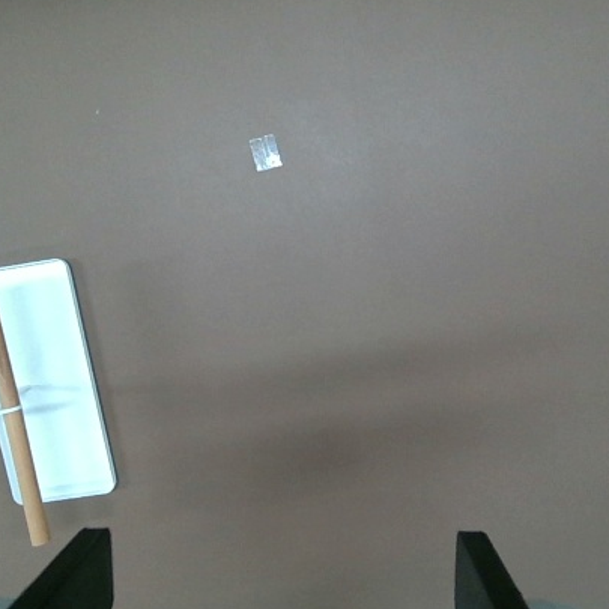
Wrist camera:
[request] From the hand camera, give the small white tag at pixel (266, 157)'s vertical offset from the gripper centerline. Answer in cm.
[reply] Up by 18.2 centimeters.
[request] How far left/right must the TCP travel to sit in line with the small white tag at pixel (266, 157) in cm?
[reply] Left by 4.4 centimeters.
[request] Please report the distance between the lens and the small white tag at pixel (266, 157). Answer in cm.
[reply] Around 54.7 centimeters.
